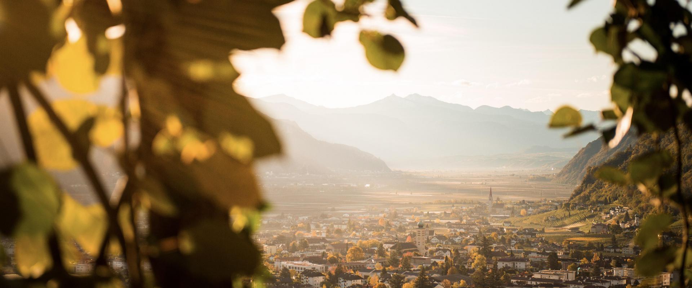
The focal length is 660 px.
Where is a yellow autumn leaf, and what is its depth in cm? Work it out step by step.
Position in the image: (72, 119)
Endpoints: (34, 144), (119, 114)
Size in the image = √((119 - 34)² + (144 - 114)²) = 90 px
True size ≈ 11.9 cm
Distance from the camera = focal length · true size / size in the image = 660 · 11.9 / 90 = 87.3 cm
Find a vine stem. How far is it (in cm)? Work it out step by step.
Position in the image: (84, 163)
Endpoints: (28, 80), (125, 246)
Size in the image = √((125 - 28)² + (246 - 80)²) = 192 px
True size ≈ 25.1 cm
Distance from the camera = focal length · true size / size in the image = 660 · 25.1 / 192 = 86.3 cm
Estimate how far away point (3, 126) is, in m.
0.86
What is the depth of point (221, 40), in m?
0.87
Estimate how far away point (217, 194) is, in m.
0.86
